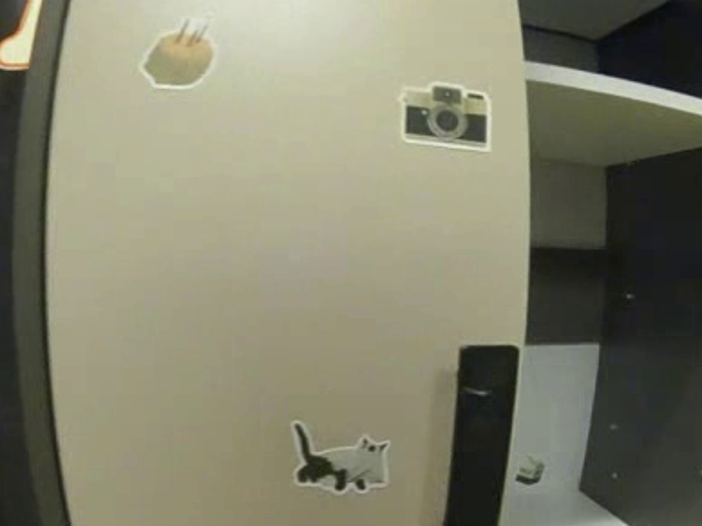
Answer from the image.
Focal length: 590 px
Relative to the camera, point (x=518, y=105) sits at a depth of 30.2 cm.
The z-distance from the camera to point (x=64, y=398) is 26.9 cm.
The camera sees point (x=67, y=355) at a depth of 27.0 cm.
In this image, the depth of point (x=380, y=507) is roughly 29.2 cm.
